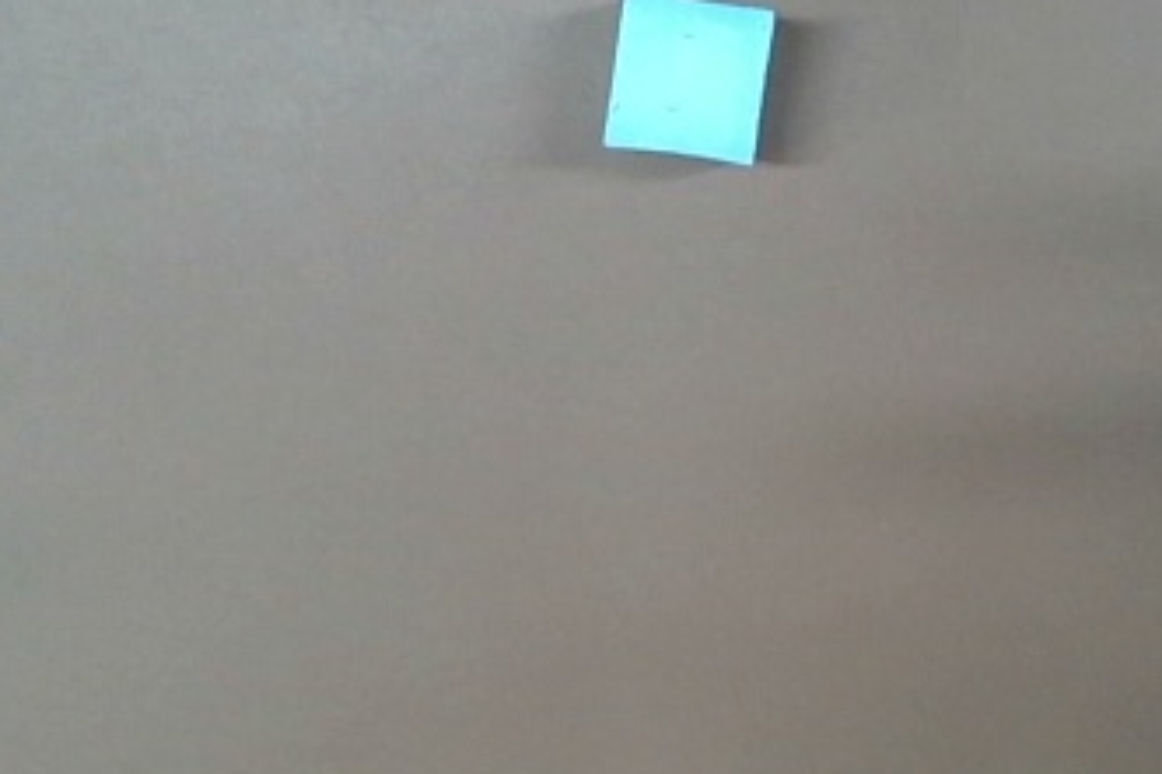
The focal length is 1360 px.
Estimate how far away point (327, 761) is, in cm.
65.1
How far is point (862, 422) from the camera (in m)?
0.61
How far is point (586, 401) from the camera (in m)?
0.61
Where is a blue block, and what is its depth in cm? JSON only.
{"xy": [694, 57], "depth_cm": 52.7}
